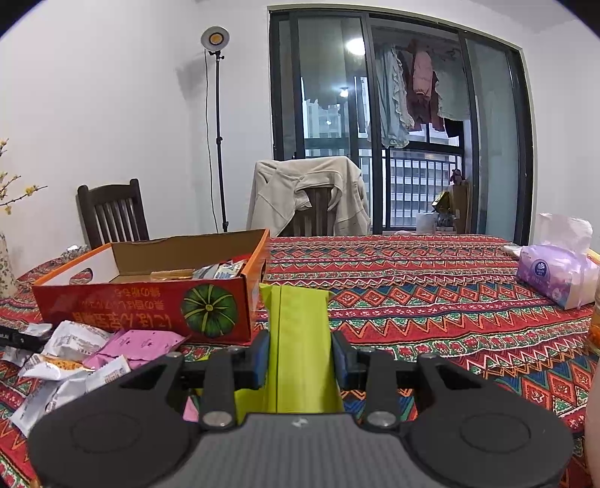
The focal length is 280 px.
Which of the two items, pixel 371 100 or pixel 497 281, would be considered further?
pixel 371 100

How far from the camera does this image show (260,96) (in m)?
1.707

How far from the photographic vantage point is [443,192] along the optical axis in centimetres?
355.4

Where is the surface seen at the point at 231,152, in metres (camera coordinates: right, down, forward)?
(-0.463, -0.793, 1.717)

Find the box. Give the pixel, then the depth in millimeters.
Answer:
(150, 304), 256 millimeters

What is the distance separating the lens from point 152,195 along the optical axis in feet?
4.360

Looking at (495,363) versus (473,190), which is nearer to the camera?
(495,363)

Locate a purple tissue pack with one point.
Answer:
[555, 270]

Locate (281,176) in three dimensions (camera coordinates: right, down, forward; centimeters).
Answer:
(-8.6, -41.6, 118.1)

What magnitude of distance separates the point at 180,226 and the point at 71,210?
94.1 centimetres

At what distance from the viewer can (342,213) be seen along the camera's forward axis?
116.1 cm

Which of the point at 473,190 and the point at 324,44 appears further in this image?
the point at 473,190

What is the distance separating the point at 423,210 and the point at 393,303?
3858 millimetres

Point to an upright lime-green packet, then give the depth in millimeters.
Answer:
(300,338), 129 millimeters

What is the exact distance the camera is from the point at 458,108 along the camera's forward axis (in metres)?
2.256

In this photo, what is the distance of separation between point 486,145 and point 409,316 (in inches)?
93.91

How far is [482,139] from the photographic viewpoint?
1799 mm

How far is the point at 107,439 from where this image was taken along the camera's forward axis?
0.040m

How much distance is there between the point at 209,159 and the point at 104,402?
2036 mm

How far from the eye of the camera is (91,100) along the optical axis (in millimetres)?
730
